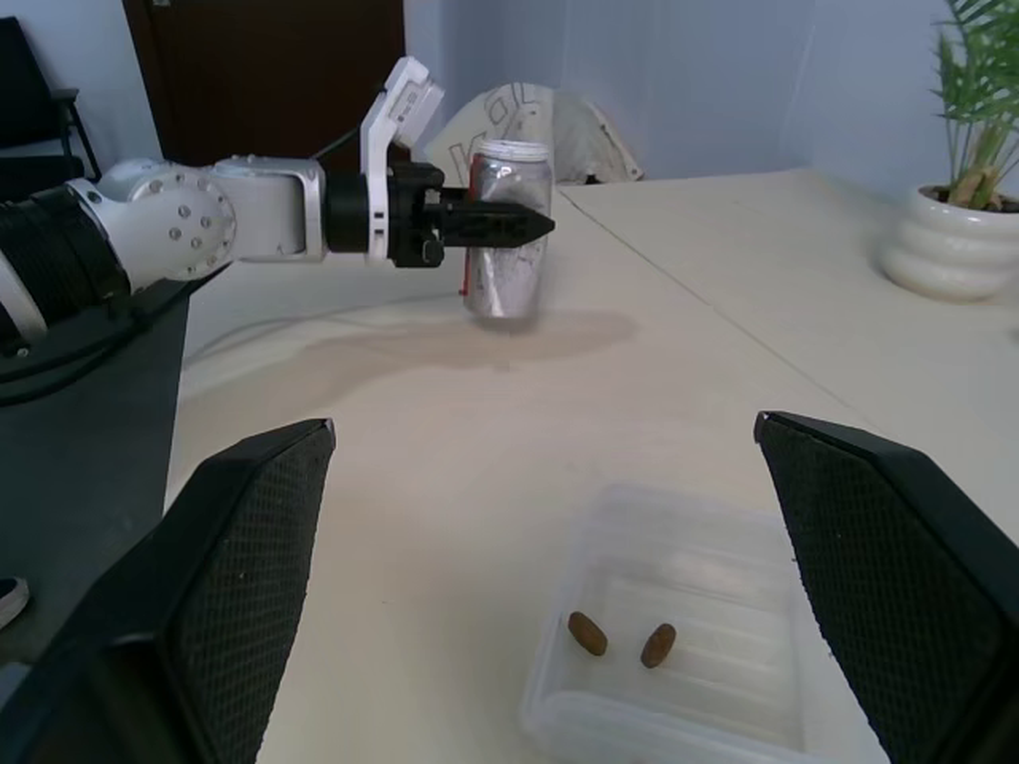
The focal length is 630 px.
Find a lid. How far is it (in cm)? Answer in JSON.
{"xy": [500, 150], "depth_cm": 37.9}
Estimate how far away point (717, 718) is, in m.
0.218
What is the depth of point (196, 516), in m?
0.067
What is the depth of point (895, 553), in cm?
6.9
